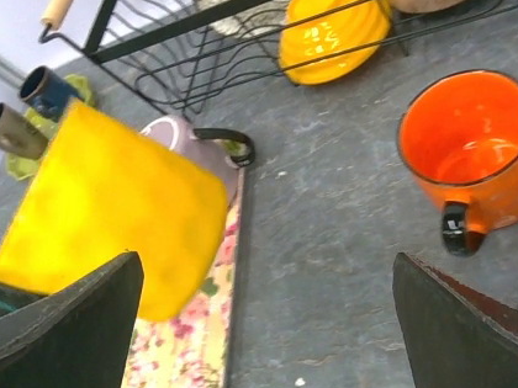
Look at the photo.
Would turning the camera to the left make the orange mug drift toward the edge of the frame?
yes
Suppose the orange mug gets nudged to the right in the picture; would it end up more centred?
no
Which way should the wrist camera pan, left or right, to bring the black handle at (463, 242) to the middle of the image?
right
